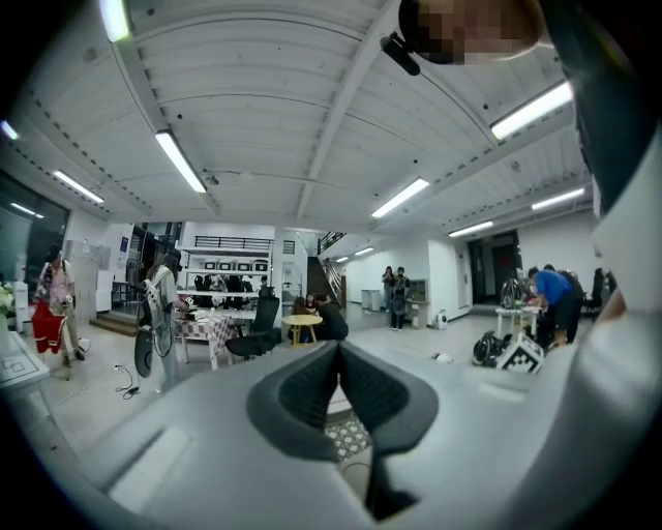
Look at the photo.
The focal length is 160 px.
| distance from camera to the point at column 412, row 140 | 1502 millimetres |
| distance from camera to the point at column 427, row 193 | 2404 millimetres |
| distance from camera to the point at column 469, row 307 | 4356 millimetres |
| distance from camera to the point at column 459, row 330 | 3025 millimetres |
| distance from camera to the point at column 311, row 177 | 2020 millimetres |
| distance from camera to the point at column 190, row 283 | 4250 millimetres |
